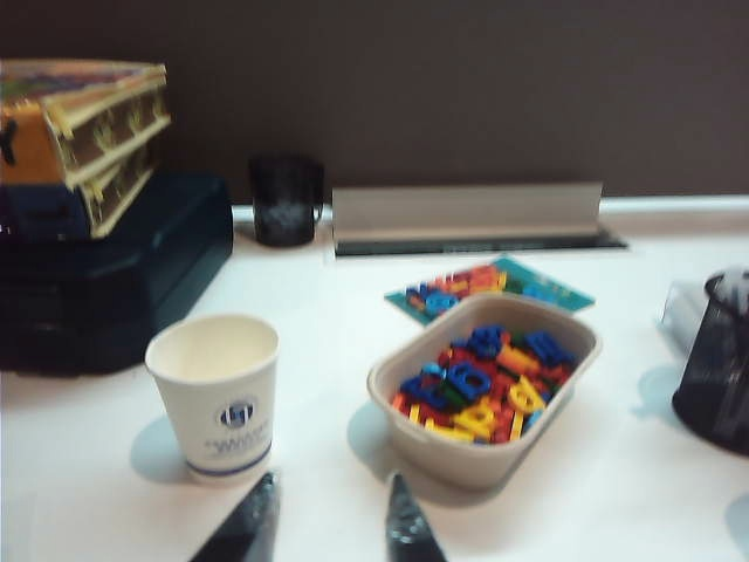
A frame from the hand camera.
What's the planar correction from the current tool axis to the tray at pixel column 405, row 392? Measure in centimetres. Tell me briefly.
It's 2.2 cm right and 16.6 cm down.

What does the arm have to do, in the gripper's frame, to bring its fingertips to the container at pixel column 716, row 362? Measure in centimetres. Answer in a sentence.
The gripper should go 23.2 cm right, 14.3 cm down and 22.7 cm forward.

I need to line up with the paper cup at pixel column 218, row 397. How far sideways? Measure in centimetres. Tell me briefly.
Probably 8.2 cm left.

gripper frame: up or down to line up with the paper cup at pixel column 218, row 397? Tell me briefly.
The gripper should go down.

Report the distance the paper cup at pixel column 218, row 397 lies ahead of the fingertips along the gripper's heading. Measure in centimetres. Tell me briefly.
15.6 cm.

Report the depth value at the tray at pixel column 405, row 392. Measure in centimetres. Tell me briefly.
36.8 cm or so.

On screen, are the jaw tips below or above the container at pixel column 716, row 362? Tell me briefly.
The jaw tips appear below the container at pixel column 716, row 362 in the image.

